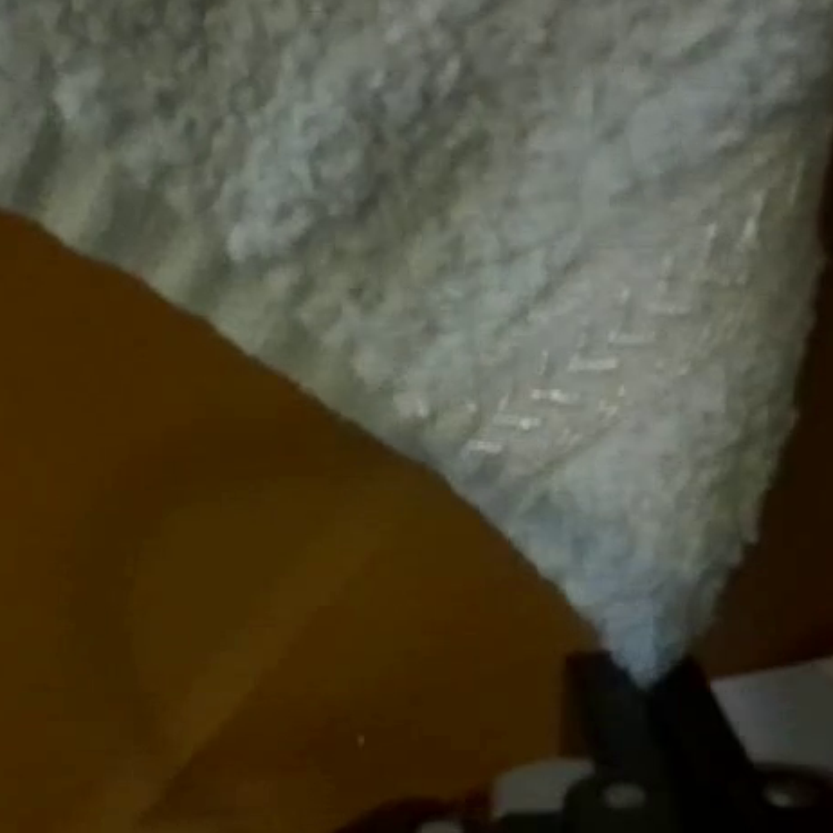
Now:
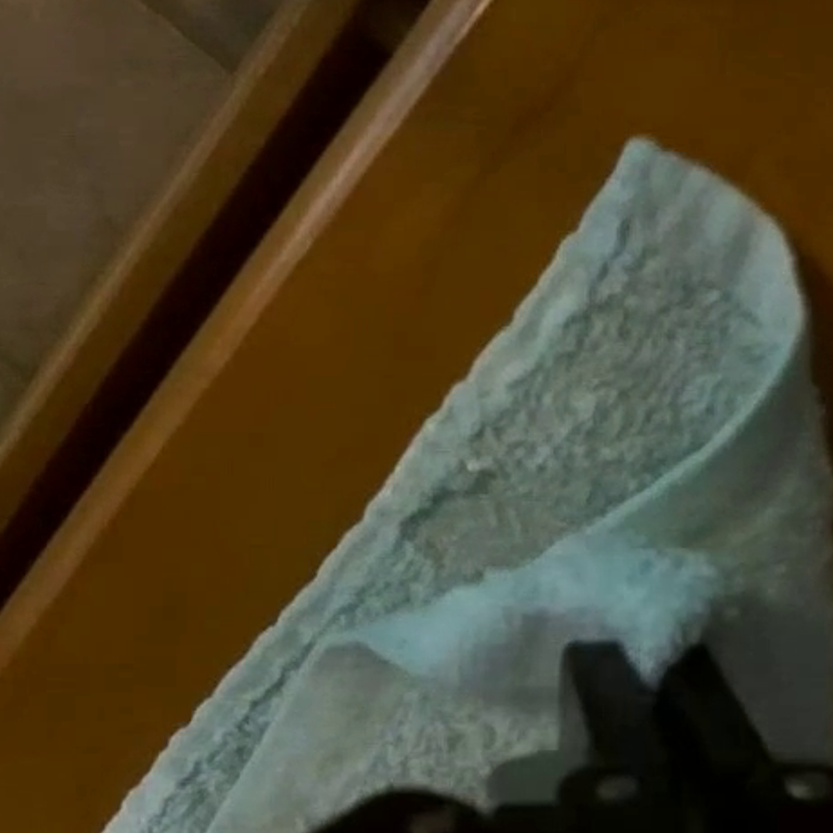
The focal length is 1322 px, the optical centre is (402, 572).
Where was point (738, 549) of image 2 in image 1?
moved
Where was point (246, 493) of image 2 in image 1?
out of view
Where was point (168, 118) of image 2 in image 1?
out of view
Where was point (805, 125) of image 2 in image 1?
out of view
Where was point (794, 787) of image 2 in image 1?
on the gripper
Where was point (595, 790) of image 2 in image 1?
on the gripper
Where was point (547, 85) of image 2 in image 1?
out of view
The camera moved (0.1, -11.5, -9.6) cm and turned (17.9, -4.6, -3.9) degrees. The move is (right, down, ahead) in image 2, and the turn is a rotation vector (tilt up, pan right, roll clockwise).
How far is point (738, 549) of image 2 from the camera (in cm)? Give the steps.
Match in image 1: it moved, so can't triangulate
Estimated depth ~ 19.7 cm
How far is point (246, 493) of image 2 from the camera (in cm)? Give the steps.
Match in image 1: out of view, so can't triangulate
Estimated depth ~ 22.6 cm
